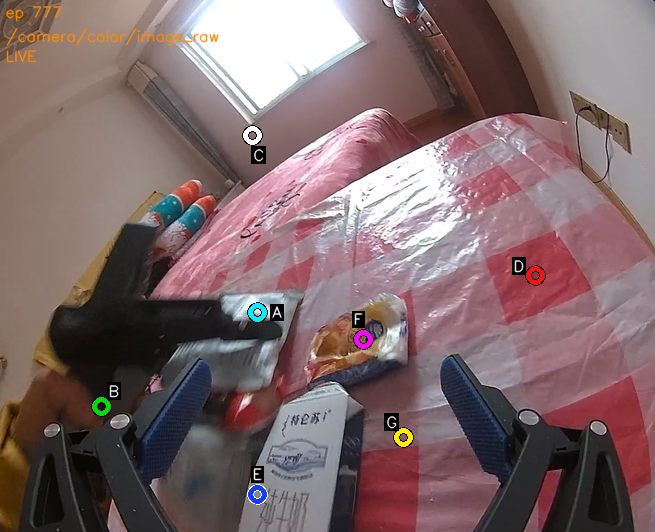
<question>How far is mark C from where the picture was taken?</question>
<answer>~264.1 cm.</answer>
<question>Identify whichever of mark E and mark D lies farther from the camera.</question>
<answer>Mark D.</answer>
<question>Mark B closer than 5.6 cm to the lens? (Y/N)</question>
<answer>N.</answer>
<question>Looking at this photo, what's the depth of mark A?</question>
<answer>~24.5 cm.</answer>
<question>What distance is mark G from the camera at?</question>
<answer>~12.7 cm.</answer>
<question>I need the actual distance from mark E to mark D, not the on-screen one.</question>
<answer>~20.0 cm.</answer>
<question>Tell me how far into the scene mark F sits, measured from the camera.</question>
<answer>~17.9 cm.</answer>
